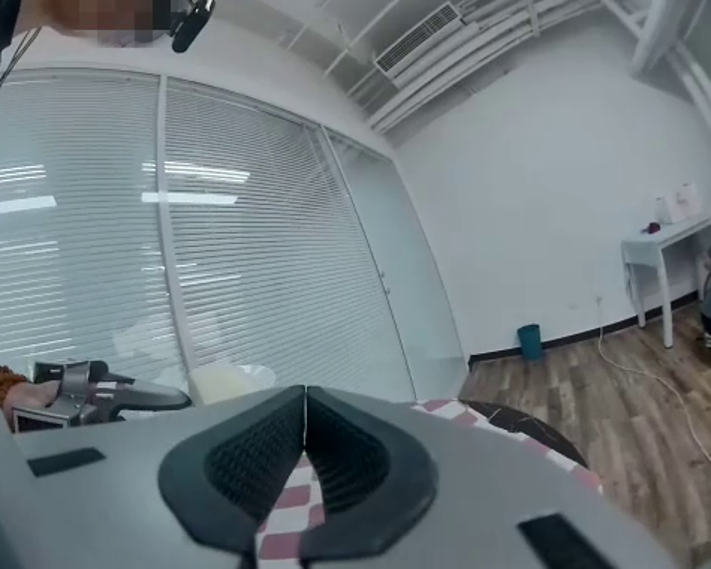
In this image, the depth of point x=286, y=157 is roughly 109.9 cm.
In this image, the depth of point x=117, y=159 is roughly 45.0 cm.
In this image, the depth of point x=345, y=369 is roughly 98.4 cm.
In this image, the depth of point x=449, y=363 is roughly 190.4 cm.
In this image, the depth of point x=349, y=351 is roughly 104.0 cm.
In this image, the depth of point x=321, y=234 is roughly 112.2 cm.
